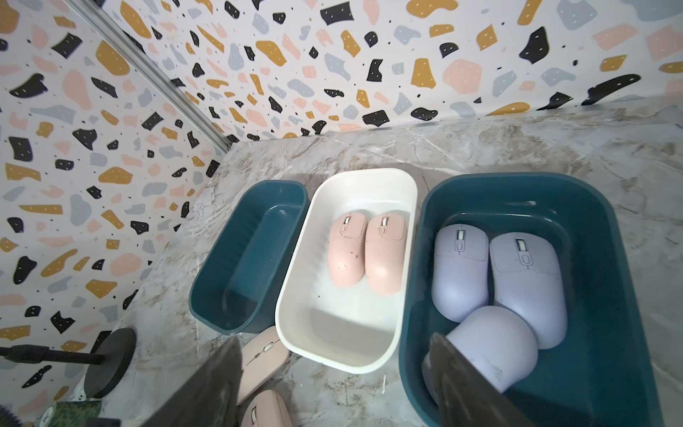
The separation between the fingertips and the white oval plastic bin seen at <338, 325> measures 25.2 cm.
In this image, the pale pink oval plastic mouse seen at <345, 246> sits on the gripper's right.
The hand-frame displacement from the fingertips to the dark teal oval plastic bin seen at <589, 384> is 21.7 cm to the right, 12.8 cm down and 6.2 cm forward.
Counting only the direction the gripper points, the pale pink oval plastic mouse seen at <345, 246> is ahead of the jaw tips by 22.5 cm.
